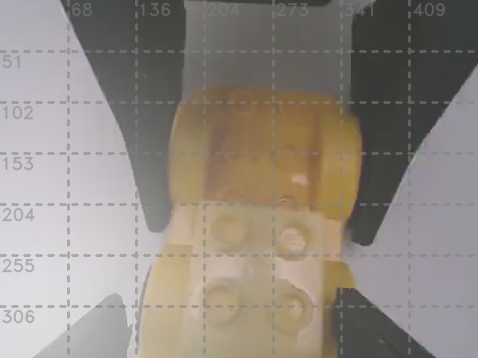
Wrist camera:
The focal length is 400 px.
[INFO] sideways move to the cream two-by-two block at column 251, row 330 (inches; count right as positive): +0.2
